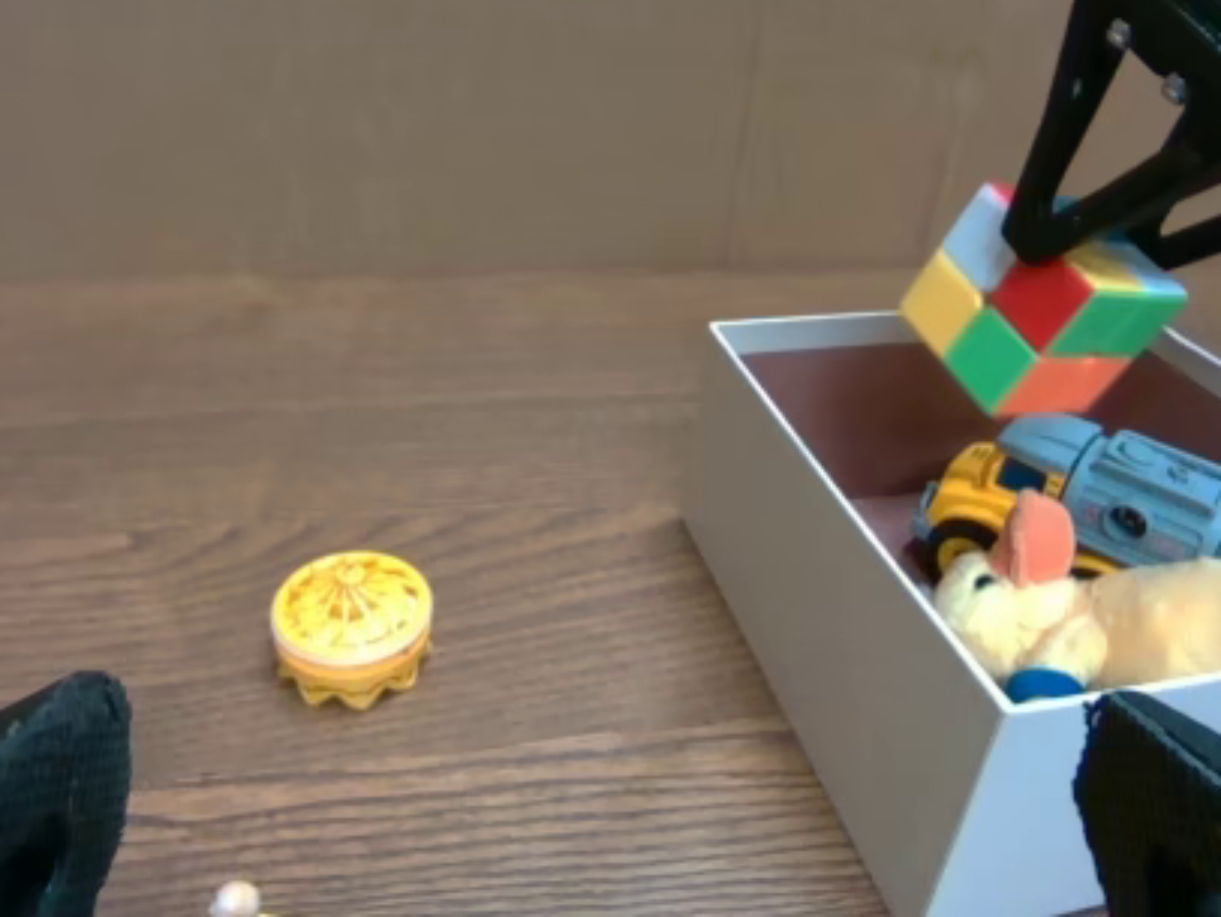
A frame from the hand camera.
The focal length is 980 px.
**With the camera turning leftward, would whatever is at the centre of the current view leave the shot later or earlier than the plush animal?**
later

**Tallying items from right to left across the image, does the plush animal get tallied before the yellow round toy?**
yes

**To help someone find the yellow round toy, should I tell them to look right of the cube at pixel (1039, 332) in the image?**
no

